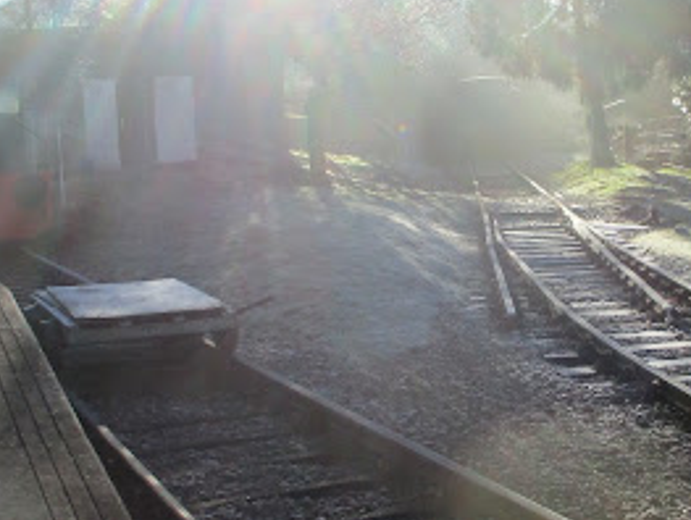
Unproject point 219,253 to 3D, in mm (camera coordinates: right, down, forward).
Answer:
(-1778, -96, 17835)

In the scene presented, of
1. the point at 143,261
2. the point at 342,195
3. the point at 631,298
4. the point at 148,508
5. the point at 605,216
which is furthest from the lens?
the point at 342,195

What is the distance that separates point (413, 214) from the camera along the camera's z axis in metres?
23.0

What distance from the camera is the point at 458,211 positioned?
77.0ft

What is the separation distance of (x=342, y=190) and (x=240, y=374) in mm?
18584

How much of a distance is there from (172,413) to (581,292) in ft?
20.0

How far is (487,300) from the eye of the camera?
515 inches

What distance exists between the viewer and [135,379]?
31.3 feet

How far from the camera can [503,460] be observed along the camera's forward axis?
7.16 metres

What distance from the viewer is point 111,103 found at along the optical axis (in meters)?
30.1

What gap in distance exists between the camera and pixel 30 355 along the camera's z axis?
7803 mm

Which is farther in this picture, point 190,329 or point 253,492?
point 190,329

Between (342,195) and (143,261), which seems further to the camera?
(342,195)

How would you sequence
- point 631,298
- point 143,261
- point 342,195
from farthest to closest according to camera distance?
point 342,195 > point 143,261 > point 631,298

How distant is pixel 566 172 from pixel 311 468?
1122 inches

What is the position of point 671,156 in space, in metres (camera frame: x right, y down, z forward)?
(9.13, -2.91, 34.20)

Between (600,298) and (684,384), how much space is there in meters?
4.39

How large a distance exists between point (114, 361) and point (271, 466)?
113 inches

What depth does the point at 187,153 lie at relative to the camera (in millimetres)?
31166

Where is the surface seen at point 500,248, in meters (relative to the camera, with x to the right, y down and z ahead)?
(2.12, -0.16, 16.84)

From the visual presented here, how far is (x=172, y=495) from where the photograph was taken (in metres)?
6.43

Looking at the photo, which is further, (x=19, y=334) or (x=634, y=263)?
(x=634, y=263)

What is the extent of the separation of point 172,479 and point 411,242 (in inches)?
471
